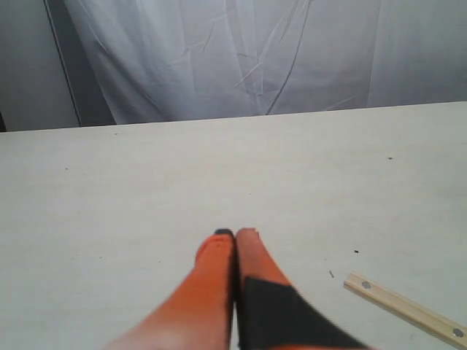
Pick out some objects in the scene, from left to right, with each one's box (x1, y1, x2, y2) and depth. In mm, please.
white plastic sheet: [67, 0, 467, 123], 839 mm
wooden stick: [344, 273, 467, 350], 294 mm

